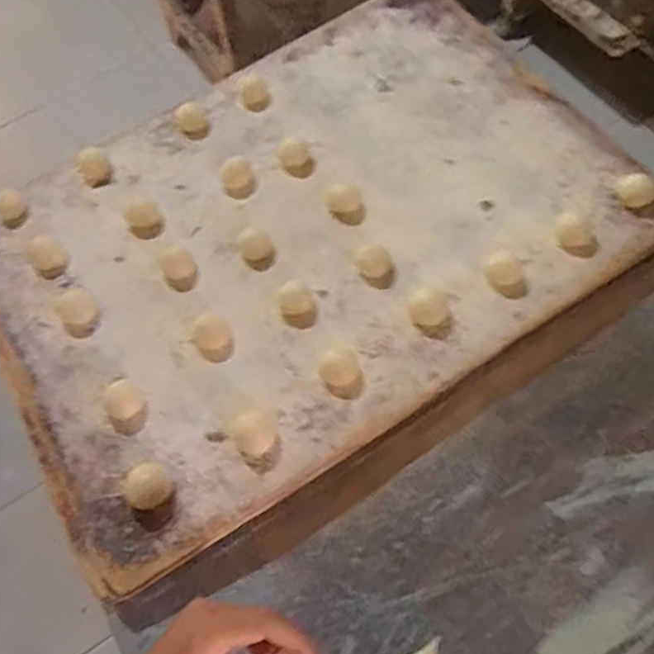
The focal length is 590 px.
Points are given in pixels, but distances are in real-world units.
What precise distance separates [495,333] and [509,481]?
12.6 cm

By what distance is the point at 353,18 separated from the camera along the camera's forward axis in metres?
0.706

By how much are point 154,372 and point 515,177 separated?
391 millimetres

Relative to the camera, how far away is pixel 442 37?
672 mm

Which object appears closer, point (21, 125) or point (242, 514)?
point (242, 514)

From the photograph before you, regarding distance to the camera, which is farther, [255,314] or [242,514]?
[255,314]

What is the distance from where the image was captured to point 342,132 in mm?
631

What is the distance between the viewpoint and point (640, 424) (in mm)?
515

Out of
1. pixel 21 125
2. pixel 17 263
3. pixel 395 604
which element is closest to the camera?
pixel 395 604

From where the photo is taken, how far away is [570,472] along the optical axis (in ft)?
1.646

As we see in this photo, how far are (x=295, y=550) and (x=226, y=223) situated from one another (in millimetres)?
313

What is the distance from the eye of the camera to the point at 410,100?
63.8 centimetres

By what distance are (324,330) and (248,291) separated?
0.275 ft

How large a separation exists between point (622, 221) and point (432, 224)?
0.561ft

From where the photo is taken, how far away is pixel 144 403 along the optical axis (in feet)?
1.687

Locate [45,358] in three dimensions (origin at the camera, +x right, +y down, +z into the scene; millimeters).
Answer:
(-262, 30, 546)

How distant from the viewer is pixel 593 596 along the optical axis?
45.4 cm

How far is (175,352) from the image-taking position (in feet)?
1.759

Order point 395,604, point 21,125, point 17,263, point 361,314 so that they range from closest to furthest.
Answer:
point 395,604 → point 361,314 → point 17,263 → point 21,125

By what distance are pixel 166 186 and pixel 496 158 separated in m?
0.337

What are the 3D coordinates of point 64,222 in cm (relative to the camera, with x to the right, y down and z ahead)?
(-27.2, -10.8, 61.0)

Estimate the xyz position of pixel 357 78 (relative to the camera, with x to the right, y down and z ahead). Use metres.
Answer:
(0.034, -0.276, 0.662)
